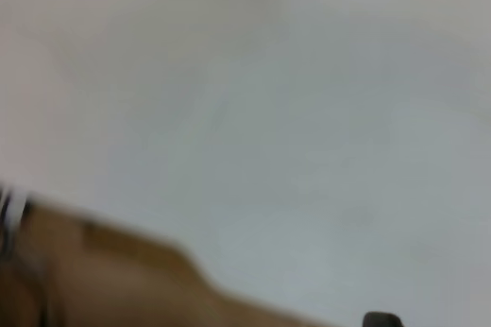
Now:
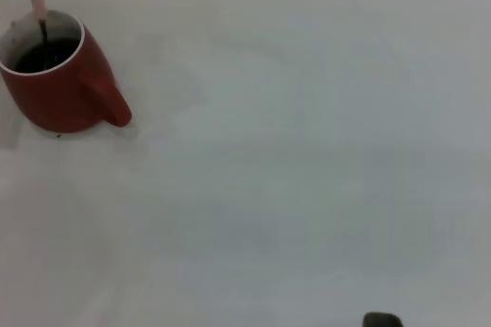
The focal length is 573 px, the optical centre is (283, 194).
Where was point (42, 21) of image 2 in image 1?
out of view
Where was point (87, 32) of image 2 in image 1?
out of view
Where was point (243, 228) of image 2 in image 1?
[370, 129]
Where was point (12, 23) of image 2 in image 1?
out of view
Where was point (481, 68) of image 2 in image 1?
out of view
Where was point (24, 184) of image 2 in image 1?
[161, 34]
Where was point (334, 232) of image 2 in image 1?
[466, 155]
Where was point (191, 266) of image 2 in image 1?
[310, 157]
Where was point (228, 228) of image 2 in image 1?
[355, 125]
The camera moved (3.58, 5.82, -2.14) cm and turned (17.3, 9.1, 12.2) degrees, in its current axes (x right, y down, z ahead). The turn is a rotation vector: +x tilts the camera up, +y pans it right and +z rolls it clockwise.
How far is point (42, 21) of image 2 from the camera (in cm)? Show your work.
Match in image 1: out of view, so can't triangulate
Estimated depth ≈ 54.5 cm
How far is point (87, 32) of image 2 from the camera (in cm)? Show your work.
Match in image 1: out of view, so can't triangulate
Estimated depth ≈ 52.5 cm
